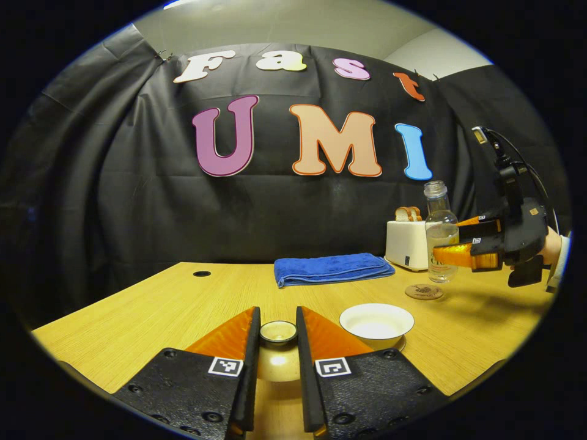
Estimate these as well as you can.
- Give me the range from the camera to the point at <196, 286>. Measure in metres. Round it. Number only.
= 0.40
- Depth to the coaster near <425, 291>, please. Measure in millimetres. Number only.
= 318
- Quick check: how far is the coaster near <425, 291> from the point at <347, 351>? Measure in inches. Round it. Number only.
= 14
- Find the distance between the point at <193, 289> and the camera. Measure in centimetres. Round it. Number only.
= 38
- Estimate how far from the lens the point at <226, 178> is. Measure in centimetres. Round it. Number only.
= 62
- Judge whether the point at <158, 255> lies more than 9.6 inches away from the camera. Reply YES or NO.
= YES
